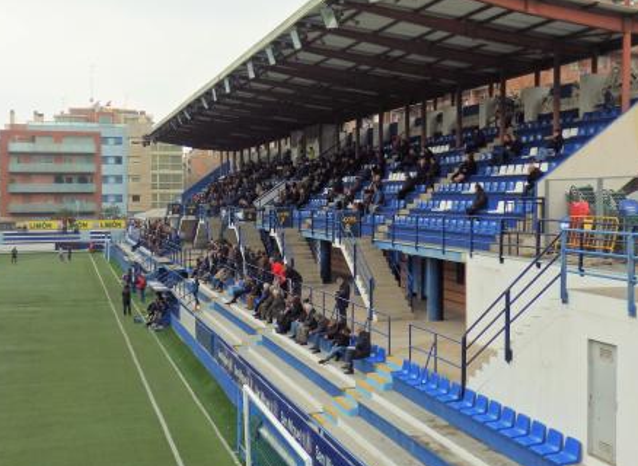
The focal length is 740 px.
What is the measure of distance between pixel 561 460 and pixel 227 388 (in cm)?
945

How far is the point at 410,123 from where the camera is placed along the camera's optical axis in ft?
113

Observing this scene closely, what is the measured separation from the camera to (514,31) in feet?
65.0

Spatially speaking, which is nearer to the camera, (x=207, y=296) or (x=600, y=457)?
(x=600, y=457)

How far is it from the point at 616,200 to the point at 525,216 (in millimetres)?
2143

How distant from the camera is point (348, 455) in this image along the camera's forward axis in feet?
30.6

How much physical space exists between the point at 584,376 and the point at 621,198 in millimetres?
6121

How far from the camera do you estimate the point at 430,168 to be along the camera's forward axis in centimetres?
2370

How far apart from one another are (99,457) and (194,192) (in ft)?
183

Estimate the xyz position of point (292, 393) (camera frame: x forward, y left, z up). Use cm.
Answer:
(1491, 54, -324)

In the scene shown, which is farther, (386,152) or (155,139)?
(155,139)

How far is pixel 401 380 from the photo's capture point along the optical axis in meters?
12.7

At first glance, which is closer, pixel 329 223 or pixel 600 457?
pixel 600 457

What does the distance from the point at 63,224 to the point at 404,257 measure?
2286 inches

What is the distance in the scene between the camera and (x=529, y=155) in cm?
1998

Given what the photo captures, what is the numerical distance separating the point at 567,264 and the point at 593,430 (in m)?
2.54

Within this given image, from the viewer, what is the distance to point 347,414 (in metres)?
13.0

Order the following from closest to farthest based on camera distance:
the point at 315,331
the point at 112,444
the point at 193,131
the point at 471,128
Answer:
the point at 112,444
the point at 315,331
the point at 471,128
the point at 193,131

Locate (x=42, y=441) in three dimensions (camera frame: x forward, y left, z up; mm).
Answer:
(13774, 5054, -3831)

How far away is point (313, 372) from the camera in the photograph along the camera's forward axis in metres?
15.3

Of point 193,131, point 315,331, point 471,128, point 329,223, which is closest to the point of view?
point 315,331

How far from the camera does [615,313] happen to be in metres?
8.19

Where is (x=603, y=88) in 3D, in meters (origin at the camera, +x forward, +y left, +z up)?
(20.04, -7.90, 4.02)
